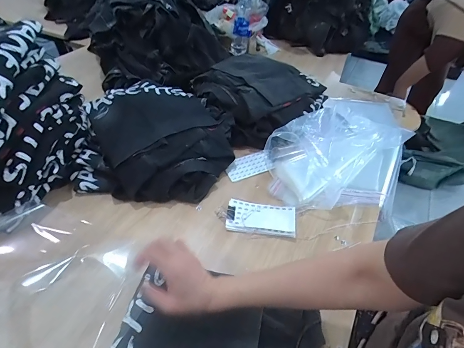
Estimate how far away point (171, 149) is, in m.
0.62
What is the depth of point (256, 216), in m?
0.57
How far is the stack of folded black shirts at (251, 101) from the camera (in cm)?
81.8
